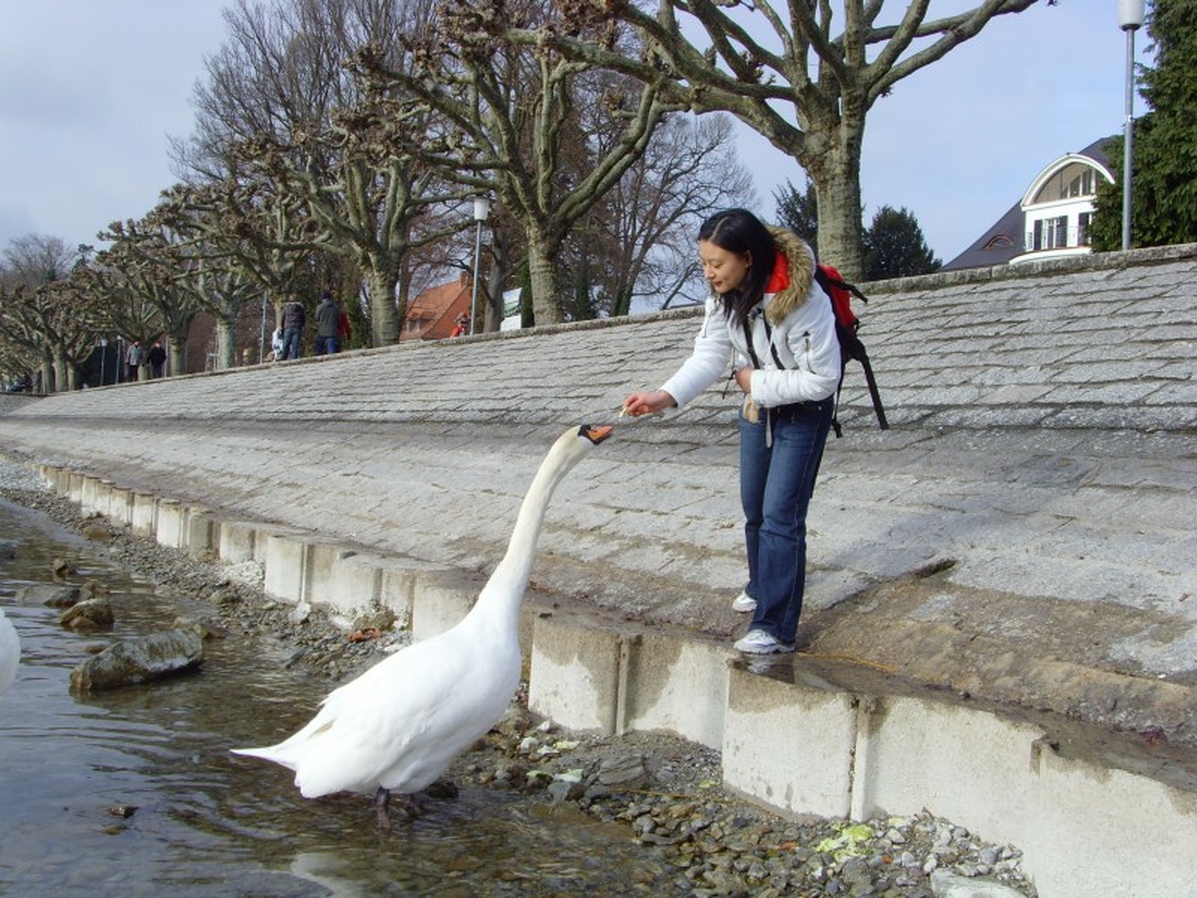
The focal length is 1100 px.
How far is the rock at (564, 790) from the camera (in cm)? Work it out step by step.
Edges: (547, 788), (583, 793)
Real size ≈ 15.0 cm
Size in pixels = √((583 - 547)² + (793 - 788)²) = 36 px
Depth = focal length · real size / size in pixels = 1100 · 15.0 / 36 = 458.3 cm
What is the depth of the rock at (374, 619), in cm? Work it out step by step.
Edges: (357, 617), (396, 619)
Real size ≈ 25.7 cm
Size in pixels = √((396 - 357)² + (619 - 617)²) = 39 px
Depth = focal length · real size / size in pixels = 1100 · 25.7 / 39 = 724.9 cm
